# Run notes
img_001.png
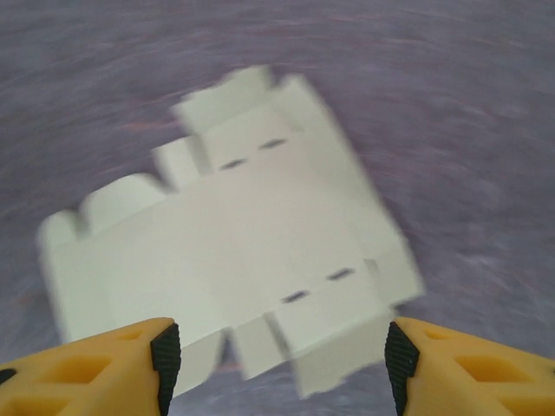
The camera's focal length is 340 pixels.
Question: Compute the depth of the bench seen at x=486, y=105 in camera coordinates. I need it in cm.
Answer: 33.7 cm

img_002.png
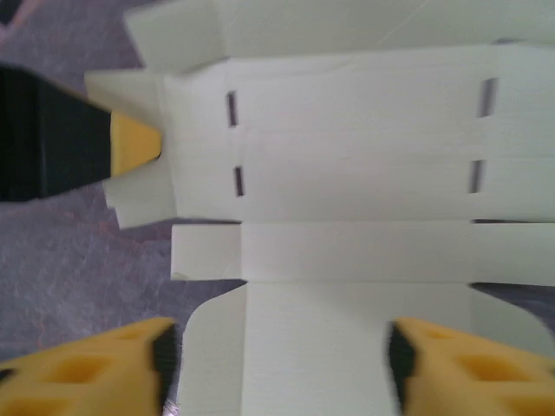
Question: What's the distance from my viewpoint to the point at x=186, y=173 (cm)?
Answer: 21.9 cm

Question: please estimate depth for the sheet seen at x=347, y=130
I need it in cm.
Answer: 19.9 cm

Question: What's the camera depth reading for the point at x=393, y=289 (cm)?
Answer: 21.9 cm

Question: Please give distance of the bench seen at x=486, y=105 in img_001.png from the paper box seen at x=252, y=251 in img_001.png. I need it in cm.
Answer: 27.5 cm

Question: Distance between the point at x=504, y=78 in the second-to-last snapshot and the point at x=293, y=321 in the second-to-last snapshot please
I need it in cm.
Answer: 32.2 cm

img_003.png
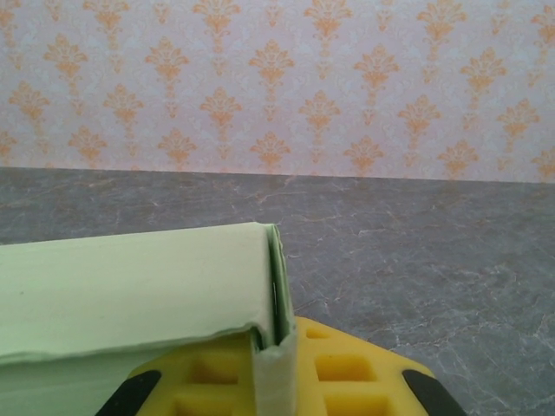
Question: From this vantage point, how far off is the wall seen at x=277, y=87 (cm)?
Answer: 47.1 cm

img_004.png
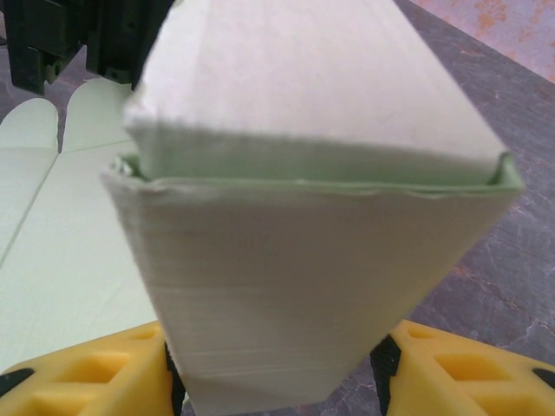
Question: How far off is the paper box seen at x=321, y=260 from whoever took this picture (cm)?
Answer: 5.0 cm

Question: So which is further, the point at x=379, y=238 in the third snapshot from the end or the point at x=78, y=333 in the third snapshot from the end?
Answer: the point at x=78, y=333 in the third snapshot from the end

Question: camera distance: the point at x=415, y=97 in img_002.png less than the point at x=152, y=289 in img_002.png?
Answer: yes

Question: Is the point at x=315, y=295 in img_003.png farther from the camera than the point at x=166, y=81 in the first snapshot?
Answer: no

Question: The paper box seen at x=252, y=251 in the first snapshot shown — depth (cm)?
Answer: 32.1 cm

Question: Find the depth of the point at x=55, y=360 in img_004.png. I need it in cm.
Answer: 6.7 cm

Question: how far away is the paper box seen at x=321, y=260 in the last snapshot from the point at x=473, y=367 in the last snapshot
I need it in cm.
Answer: 4.7 cm

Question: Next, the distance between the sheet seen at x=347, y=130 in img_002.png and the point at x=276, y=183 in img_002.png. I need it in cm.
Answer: 5.4 cm

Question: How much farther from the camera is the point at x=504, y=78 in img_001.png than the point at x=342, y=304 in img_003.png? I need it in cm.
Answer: 4.8 cm

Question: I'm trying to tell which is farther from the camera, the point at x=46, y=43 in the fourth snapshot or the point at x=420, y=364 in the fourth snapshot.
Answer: the point at x=46, y=43 in the fourth snapshot

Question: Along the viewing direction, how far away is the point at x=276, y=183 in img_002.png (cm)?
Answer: 21.5 cm

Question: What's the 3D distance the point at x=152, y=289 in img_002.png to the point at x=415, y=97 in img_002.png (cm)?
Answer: 22.7 cm

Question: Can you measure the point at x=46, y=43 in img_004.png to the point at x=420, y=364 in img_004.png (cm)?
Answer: 14.9 cm

